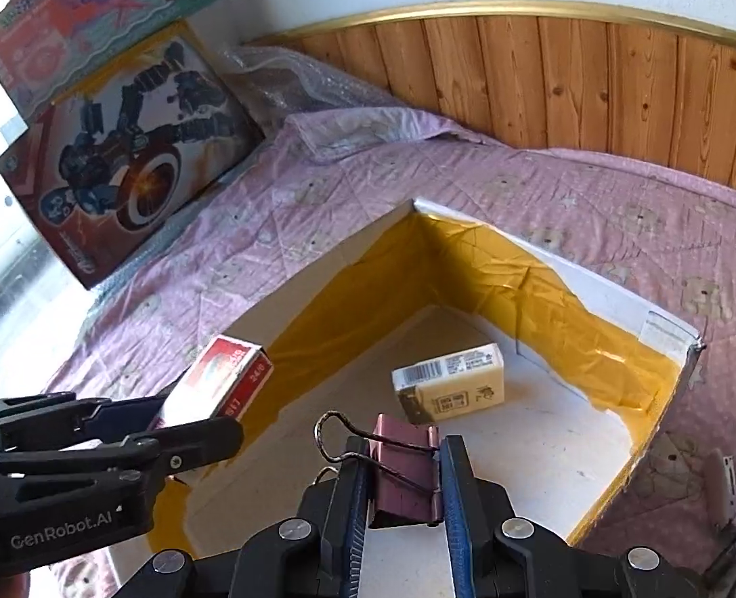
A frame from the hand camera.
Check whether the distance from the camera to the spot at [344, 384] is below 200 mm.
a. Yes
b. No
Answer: b.
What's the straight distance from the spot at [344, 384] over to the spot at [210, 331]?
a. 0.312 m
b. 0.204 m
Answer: b.
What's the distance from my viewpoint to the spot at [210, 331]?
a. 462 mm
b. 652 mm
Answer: a.
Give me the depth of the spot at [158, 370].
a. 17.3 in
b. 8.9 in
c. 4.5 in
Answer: a.
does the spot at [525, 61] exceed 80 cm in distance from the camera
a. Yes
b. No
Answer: b.
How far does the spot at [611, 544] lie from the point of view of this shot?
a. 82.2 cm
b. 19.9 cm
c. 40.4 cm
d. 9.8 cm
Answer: b.
